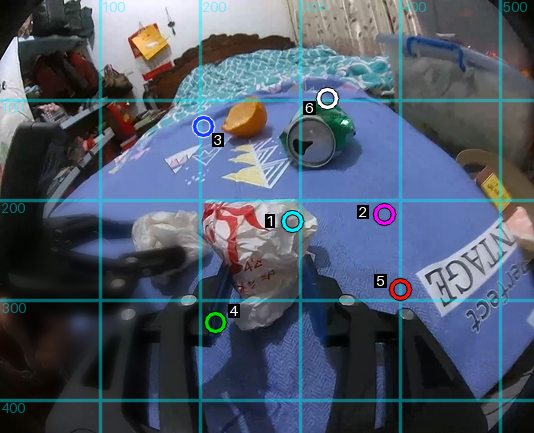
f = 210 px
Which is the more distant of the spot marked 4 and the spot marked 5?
the spot marked 5
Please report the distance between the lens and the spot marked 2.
151 millimetres
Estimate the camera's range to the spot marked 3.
492 millimetres
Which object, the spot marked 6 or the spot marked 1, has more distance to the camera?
the spot marked 6
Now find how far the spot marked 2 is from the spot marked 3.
490 millimetres
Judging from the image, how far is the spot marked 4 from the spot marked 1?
66 millimetres
